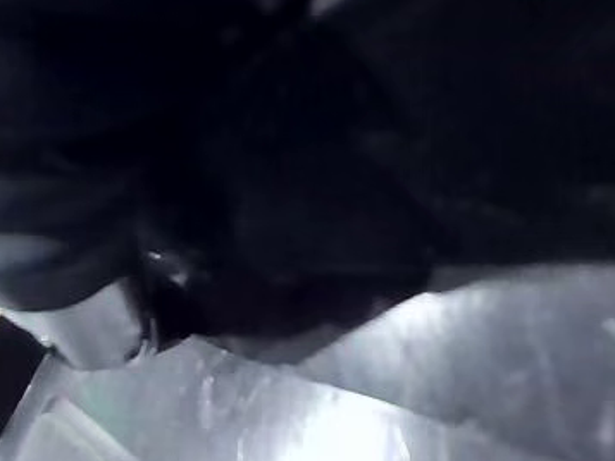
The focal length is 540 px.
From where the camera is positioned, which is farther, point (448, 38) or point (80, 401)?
point (80, 401)

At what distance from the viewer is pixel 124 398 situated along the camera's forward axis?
0.488ft

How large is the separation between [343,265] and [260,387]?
0.03 meters

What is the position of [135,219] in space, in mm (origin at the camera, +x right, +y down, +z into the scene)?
(-28, -2, 87)

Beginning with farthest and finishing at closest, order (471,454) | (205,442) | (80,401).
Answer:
(80,401)
(205,442)
(471,454)

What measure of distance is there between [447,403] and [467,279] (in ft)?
0.07

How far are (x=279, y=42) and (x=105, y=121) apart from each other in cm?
2.9

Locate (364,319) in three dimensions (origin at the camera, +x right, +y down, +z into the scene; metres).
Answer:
(0.010, 0.016, 0.097)

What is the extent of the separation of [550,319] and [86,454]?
0.425ft

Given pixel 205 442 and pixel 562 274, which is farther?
pixel 205 442

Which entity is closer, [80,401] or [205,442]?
[205,442]

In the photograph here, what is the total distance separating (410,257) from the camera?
9.5 cm

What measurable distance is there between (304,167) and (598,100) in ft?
0.17

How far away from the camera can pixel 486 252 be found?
90mm

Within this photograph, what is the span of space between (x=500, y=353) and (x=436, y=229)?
0.073 feet

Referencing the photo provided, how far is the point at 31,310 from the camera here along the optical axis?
0.301 ft

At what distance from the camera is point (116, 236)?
8.4 cm

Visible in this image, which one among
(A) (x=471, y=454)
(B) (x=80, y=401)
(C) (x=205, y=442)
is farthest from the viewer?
(B) (x=80, y=401)

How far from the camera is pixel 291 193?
9.5 cm

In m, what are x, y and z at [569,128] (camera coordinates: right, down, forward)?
(0.046, -0.018, 0.104)

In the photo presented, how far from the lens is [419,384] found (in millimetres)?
88

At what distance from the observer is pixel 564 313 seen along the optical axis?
0.09 metres

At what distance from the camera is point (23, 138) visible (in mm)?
63
